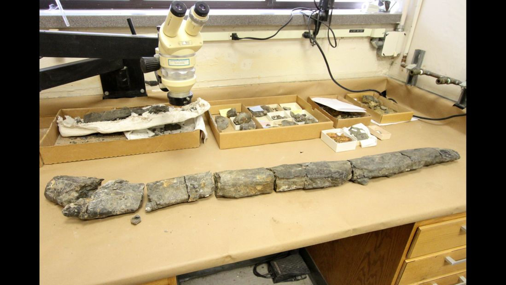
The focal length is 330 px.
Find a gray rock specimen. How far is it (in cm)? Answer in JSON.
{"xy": [108, 201], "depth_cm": 69.1}
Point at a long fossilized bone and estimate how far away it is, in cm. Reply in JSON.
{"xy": [229, 184], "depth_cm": 75.4}
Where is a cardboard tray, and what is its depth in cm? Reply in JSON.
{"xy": [110, 145], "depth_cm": 86.3}
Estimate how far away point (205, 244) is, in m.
0.646
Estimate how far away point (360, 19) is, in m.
1.180
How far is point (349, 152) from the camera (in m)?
0.955
